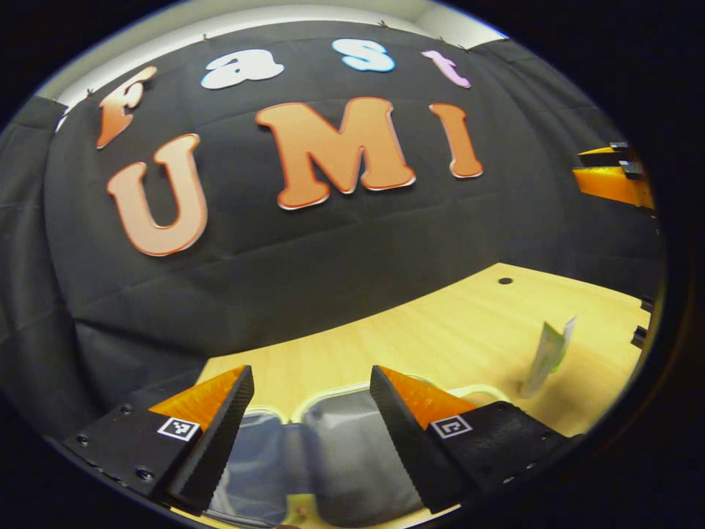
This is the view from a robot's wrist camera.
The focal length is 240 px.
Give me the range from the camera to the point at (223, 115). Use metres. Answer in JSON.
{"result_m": 0.40}
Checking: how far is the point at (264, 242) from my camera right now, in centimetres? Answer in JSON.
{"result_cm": 54}
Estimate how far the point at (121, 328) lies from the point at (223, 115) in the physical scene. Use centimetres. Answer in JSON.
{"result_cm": 76}
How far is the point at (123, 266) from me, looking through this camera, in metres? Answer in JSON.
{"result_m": 0.41}
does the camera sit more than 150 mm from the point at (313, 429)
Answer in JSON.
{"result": true}
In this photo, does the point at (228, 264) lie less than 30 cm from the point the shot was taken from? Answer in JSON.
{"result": false}
